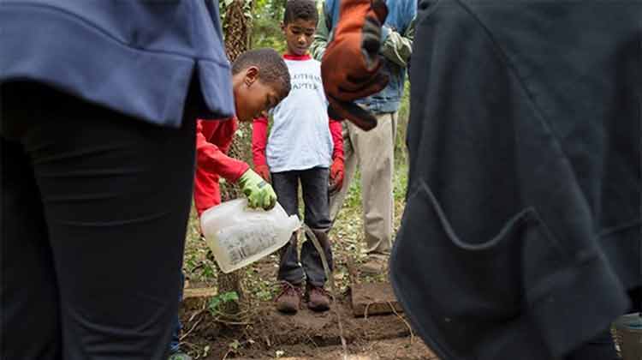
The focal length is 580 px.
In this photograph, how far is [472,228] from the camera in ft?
3.73

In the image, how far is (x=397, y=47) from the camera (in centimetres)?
322

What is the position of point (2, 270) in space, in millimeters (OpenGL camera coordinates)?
(-593, -169, -1076)

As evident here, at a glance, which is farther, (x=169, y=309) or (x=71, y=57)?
(x=169, y=309)

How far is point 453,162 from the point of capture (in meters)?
1.15

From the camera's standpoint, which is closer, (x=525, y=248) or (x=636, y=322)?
(x=525, y=248)

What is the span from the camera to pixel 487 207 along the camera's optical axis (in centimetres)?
112

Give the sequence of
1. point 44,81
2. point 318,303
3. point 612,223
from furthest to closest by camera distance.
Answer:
point 318,303 → point 612,223 → point 44,81

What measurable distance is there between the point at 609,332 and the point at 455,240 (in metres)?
0.43

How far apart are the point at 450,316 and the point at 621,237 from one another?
1.17ft

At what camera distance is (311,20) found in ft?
10.9

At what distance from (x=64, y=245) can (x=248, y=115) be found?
1387 mm

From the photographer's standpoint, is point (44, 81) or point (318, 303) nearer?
point (44, 81)

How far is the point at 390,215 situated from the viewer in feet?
11.6

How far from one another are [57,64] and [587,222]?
3.09 feet

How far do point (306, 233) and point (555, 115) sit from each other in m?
2.14

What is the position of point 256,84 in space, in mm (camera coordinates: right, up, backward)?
(-264, 390, -2357)

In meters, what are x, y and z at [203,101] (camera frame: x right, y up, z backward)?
(-0.23, 0.15, -1.14)

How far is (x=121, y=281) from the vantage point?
1086 mm

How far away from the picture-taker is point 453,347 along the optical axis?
1.20 metres

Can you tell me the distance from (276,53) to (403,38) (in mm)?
1077

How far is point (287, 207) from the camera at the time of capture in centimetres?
315

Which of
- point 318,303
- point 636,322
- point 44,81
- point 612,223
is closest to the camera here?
point 44,81
